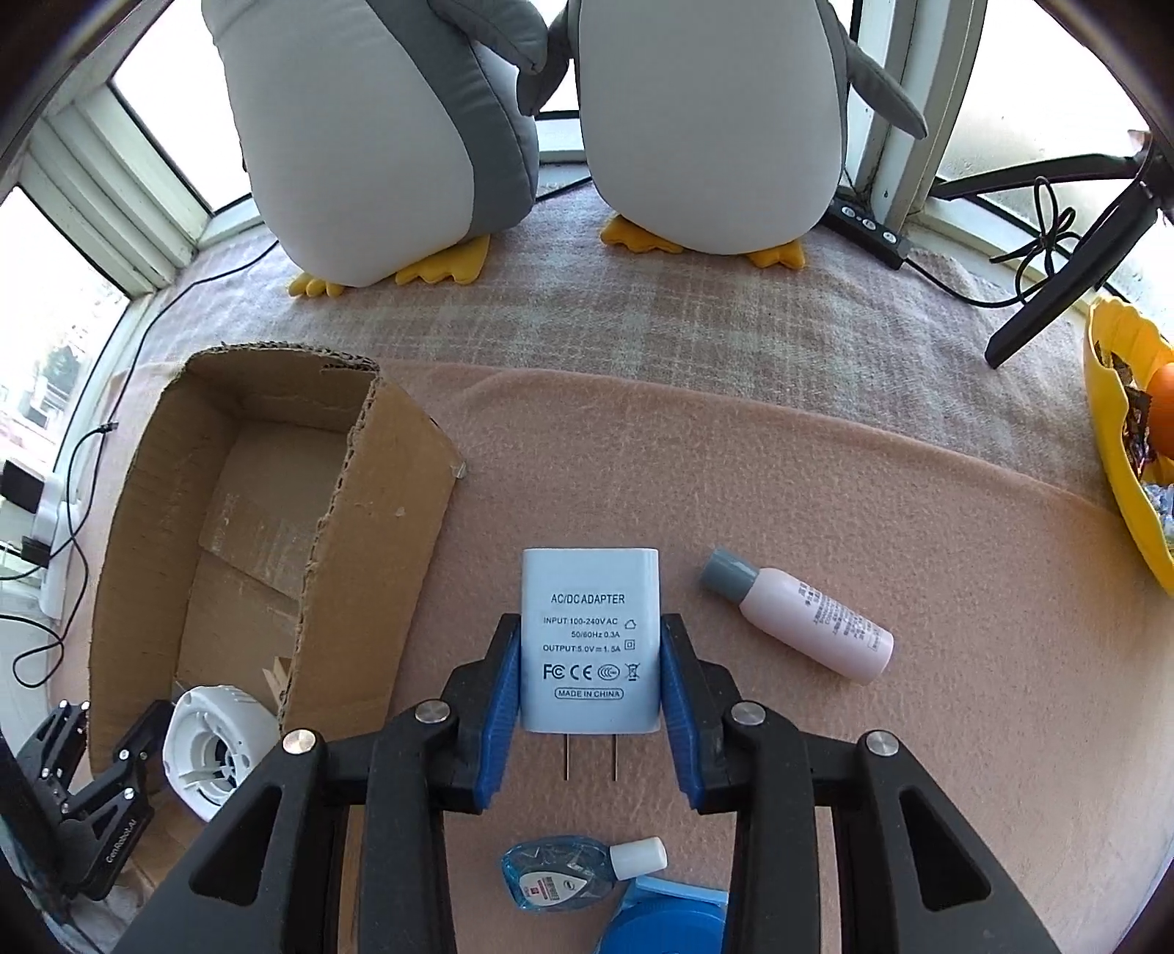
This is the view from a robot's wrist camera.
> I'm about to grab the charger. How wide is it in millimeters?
33 mm
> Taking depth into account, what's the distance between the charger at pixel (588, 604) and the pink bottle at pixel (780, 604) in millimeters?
64 mm
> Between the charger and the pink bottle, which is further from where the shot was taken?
The pink bottle
